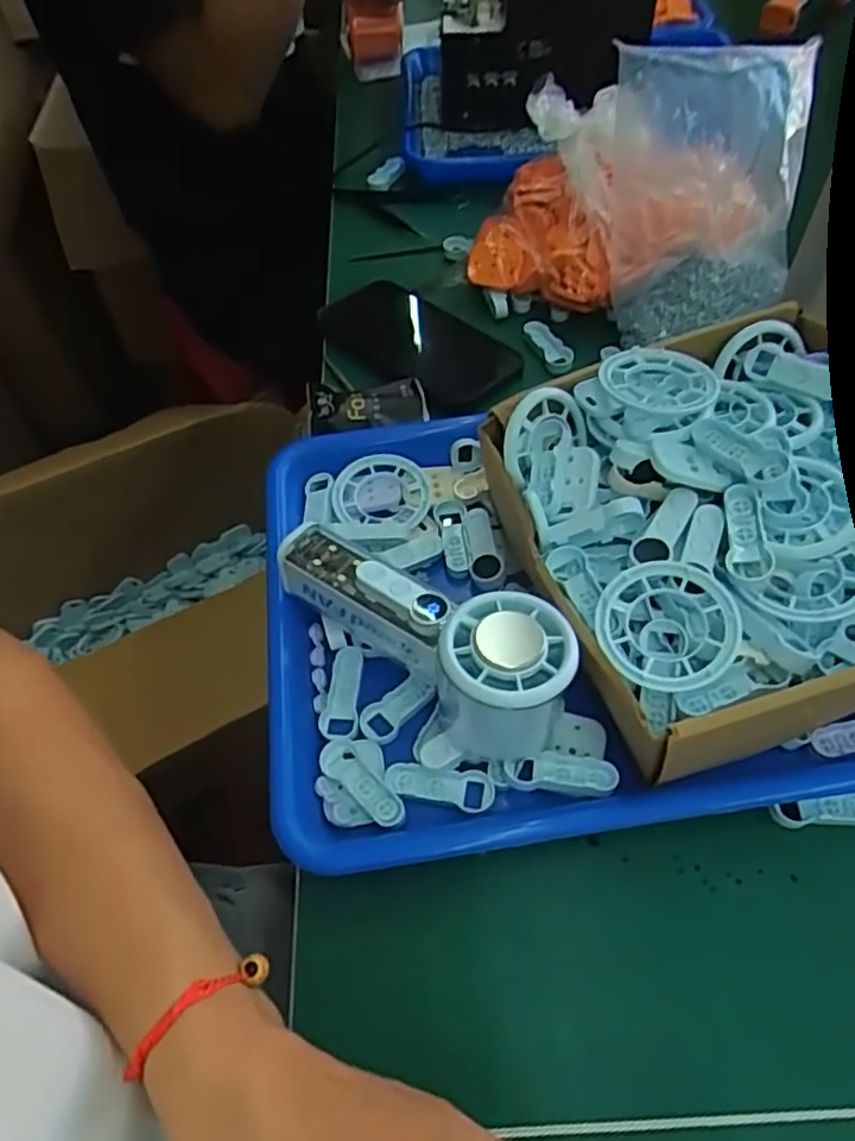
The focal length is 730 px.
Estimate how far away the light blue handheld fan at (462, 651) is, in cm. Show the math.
Endpoints: (279, 570), (579, 667)
Real size ≈ 14.6 cm
Apparent size = √((579 - 279)² + (667 - 570)²) = 315 px
Depth = focal length × real size / apparent size = 730 × 14.6 / 315 = 33.8 cm
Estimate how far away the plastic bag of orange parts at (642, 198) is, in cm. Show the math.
Endpoints: (468, 254), (787, 254)
Real size ≈ 20.8 cm
Apparent size = 787 - 468 = 319 px
Depth = focal length × real size / apparent size = 730 × 20.8 / 319 = 47.6 cm
